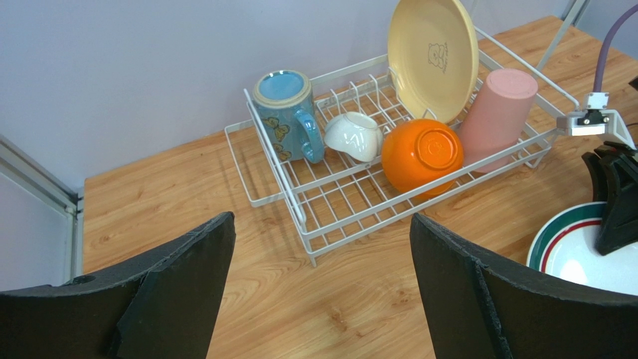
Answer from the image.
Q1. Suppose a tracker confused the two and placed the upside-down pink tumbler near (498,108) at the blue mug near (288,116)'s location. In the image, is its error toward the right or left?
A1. left

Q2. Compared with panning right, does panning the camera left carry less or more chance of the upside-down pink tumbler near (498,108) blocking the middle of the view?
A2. less

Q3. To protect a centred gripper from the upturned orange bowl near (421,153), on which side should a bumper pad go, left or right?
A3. right

